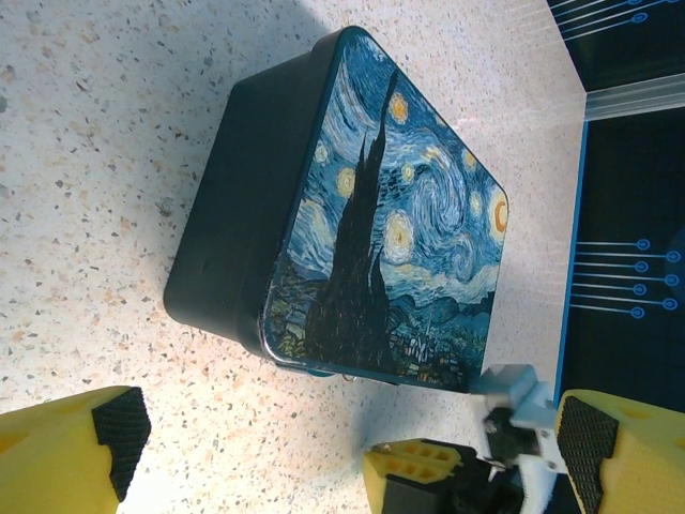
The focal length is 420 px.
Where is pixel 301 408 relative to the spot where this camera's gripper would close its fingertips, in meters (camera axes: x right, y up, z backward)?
(-0.025, -0.055, -0.152)

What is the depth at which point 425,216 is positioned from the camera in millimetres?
197

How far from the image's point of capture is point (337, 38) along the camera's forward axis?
0.151 metres

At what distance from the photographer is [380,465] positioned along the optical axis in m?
0.259

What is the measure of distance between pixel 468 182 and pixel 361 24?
132 mm

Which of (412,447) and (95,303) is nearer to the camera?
(95,303)

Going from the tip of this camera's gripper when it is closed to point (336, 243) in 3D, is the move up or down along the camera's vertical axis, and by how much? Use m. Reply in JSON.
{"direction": "up", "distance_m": 0.039}

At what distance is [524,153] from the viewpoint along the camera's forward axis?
0.500 metres

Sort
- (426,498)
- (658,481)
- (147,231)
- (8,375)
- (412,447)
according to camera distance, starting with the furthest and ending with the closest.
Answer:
(412,447)
(426,498)
(147,231)
(8,375)
(658,481)

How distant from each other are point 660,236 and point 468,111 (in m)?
0.475

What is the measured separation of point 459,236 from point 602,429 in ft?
0.499

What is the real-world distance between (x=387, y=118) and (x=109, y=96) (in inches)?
4.36

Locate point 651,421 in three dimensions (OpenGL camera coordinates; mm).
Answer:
(54, -29, -73)

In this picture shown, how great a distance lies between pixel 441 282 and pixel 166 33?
0.170 metres

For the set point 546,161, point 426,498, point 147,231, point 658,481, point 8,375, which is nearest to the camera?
point 658,481

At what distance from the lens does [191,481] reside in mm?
194

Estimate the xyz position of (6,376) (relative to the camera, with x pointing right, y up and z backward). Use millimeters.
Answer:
(-116, -41, -142)

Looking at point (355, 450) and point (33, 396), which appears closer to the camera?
point (33, 396)

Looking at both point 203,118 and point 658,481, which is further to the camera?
point 203,118

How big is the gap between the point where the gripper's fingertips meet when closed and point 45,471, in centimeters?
5.6

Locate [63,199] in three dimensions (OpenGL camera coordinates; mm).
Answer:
(-103, 21, -152)

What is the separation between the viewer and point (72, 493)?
0.232ft

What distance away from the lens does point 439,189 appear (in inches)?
8.07

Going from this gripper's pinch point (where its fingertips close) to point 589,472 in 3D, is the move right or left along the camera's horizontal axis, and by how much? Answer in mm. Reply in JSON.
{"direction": "right", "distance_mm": 48}

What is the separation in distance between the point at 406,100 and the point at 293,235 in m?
0.086

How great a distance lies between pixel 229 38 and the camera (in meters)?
0.200

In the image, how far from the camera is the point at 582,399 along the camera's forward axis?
0.084 metres
